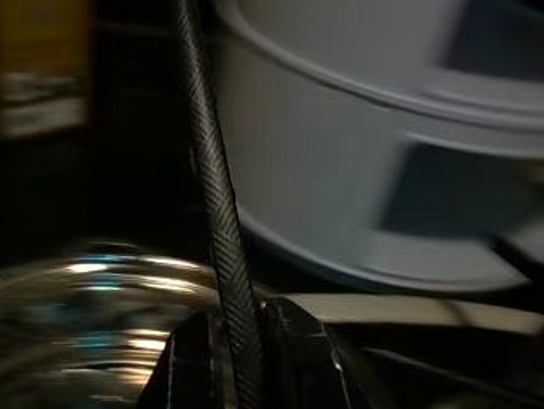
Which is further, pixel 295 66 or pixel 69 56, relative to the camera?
pixel 69 56

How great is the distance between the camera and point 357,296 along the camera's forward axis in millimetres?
322

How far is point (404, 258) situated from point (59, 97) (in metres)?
0.24

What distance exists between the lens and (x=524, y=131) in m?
0.30

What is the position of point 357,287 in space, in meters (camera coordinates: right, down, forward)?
(0.043, 0.043, 0.341)

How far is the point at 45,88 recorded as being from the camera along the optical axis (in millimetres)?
409

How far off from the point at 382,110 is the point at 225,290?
20.3 centimetres

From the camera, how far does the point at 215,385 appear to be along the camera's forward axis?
0.08 meters

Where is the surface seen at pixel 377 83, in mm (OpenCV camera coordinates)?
(44, -51, 287)

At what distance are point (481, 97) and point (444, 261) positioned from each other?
0.09 m

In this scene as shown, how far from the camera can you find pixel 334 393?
0.263 ft

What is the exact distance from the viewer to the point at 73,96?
0.43m

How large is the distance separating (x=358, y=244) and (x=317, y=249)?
2.1cm

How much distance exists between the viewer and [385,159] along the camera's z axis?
0.30 metres

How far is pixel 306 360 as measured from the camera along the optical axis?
85mm
